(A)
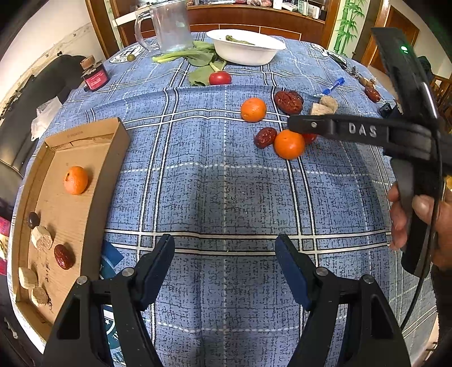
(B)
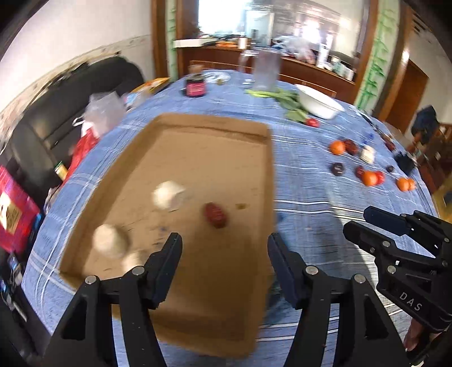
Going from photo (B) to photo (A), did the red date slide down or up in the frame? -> Up.
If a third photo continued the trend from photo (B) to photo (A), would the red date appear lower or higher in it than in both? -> Higher.
